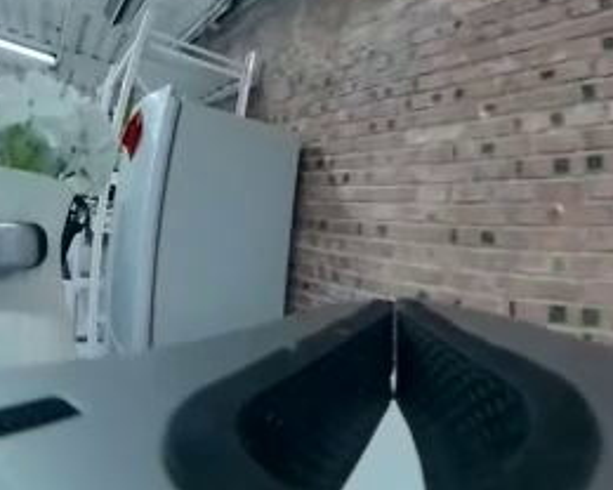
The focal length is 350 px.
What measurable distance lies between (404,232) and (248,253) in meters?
0.549

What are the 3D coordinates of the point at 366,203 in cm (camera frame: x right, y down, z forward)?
(19.8, -13.3, 119.4)

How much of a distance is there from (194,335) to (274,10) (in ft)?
5.616

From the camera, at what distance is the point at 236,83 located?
1876mm

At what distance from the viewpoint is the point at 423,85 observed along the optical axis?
0.990 m

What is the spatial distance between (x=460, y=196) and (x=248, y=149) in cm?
73.9

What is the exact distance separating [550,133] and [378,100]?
62.0 centimetres

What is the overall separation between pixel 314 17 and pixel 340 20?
21.9 centimetres

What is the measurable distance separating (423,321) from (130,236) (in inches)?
48.56

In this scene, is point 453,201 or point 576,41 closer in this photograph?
point 576,41

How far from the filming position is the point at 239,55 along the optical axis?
2.084 meters

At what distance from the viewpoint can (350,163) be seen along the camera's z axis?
4.123ft

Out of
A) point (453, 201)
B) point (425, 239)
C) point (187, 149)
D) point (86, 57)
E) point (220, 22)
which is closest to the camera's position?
point (453, 201)

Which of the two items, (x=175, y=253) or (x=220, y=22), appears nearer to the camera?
(x=175, y=253)

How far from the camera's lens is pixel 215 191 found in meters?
1.194

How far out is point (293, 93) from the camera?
5.124 feet

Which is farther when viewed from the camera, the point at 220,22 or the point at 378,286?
the point at 220,22

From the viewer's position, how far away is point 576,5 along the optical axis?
1.905 ft

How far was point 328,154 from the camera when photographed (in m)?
1.348

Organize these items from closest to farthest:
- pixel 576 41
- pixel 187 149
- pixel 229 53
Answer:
pixel 576 41
pixel 187 149
pixel 229 53

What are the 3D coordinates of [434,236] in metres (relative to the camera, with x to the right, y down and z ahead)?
(0.358, -0.011, 0.984)

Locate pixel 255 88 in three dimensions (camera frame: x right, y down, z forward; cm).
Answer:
(-30.9, -83.5, 186.0)

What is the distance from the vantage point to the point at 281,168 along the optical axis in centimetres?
134.6
